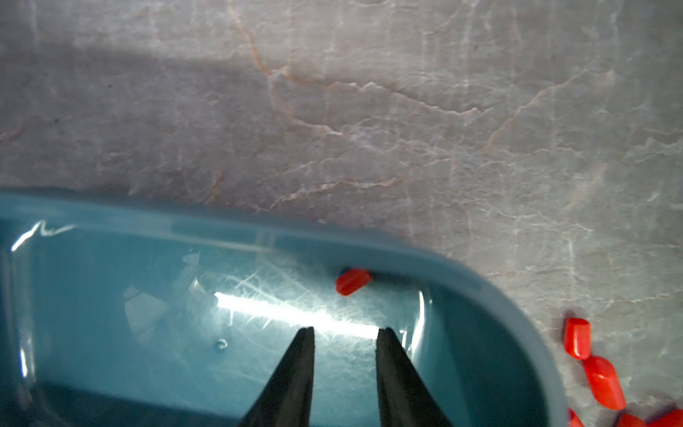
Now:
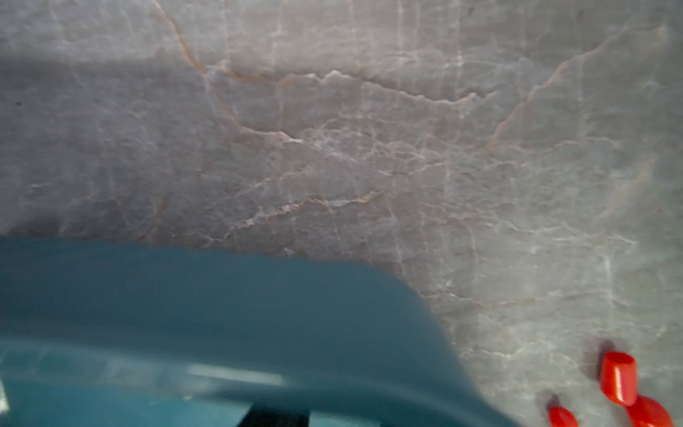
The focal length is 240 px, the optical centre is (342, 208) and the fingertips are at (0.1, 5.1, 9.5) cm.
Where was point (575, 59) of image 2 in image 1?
[549, 89]
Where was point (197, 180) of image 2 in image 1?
[253, 159]
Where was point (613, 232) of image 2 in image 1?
[575, 221]
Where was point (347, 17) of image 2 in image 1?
[384, 43]
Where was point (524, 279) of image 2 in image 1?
[507, 255]
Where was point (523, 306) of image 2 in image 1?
[506, 278]
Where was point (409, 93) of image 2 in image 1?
[427, 104]
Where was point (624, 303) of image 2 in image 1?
[583, 278]
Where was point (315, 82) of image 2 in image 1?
[355, 89]
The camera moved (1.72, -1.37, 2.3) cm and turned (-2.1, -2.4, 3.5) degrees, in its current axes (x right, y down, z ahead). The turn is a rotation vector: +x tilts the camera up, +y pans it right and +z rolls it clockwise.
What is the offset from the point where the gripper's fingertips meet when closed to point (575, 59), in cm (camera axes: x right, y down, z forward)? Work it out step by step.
Match in image 1: (549, 89)
Lens distortion: small
Without the rotation = (549, 89) rotated by (2.1, 2.4, -3.5) degrees = (563, 59)
Shift in x = 563 - 575 = -12 px
Pixels from centre = 563 - 342 = 221 px
Depth = (focal length * move right - pixels from centre * move ahead) / shift = (240 * 1.72 - 221 * 2.3) / (-12) = (412.8 - 508.3) / (-12) = -95.5 / (-12) = 8.0 cm
Right of the camera ~ 7.8 cm
Down from the camera ~ -4.6 cm
From the fingertips = (right, down, depth) - fingertips = (7.8, -4.6, 8.0) - (0.1, 5.1, 9.5) = (7.7, -9.7, -1.5) cm
Between the fingers? no
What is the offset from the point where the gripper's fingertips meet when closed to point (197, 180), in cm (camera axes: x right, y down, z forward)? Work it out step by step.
Match in image 1: (253, 159)
Lens distortion: small
Without the rotation = (253, 159) rotated by (2.1, 2.4, -3.5) degrees = (261, 156)
Shift in x = 261 - 197 = 64 px
Pixels from centre = 261 - 342 = -81 px
Depth = (focal length * move right - pixels from centre * move ahead) / shift = (240 * 1.72 - (-81) * 2.3) / 64 = (412.8 - (-186.3)) / 64 = 599.1 / 64 = 9.4 cm
Right of the camera = (x - centre x) * depth / focal length = (197 - 342) * 9.4 / 240 = -5.7 cm
Down from the camera = (y - centre y) * depth / focal length = (180 - 208) * 9.4 / 240 = -1.1 cm
From the fingertips = (right, down, depth) - fingertips = (-5.7, -1.1, 9.4) - (0.1, 5.1, 9.5) = (-5.8, -6.2, -0.1) cm
Between the fingers? no
